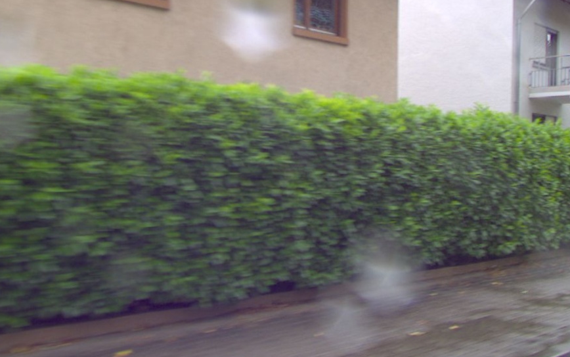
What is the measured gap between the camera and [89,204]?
5.02 metres

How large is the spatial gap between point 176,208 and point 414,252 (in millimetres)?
3658

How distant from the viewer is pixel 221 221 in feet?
19.4

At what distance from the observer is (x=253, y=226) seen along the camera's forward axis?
6200mm

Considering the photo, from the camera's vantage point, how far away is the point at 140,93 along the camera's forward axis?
551 cm

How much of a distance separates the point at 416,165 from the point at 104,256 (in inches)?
167

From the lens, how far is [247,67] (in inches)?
490

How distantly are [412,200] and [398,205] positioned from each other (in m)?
0.24

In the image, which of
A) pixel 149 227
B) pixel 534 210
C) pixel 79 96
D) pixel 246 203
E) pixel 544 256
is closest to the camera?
pixel 79 96

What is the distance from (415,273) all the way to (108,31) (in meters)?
5.92

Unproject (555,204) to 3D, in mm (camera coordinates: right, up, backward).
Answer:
(4143, -377, -10499)

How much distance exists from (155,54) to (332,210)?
5314 millimetres

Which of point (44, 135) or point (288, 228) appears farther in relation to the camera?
point (288, 228)

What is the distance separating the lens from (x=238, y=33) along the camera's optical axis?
1226 centimetres

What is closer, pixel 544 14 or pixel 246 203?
pixel 246 203

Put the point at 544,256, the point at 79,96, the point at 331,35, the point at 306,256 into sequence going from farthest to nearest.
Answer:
the point at 331,35
the point at 544,256
the point at 306,256
the point at 79,96

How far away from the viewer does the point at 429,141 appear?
27.4 ft

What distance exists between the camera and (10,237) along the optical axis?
4.63m

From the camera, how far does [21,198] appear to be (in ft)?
15.1

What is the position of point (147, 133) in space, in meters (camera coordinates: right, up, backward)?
(-1.17, 0.36, -5.42)

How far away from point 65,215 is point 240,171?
1.82m

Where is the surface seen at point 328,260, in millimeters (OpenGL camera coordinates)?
(445, -847, -7092)
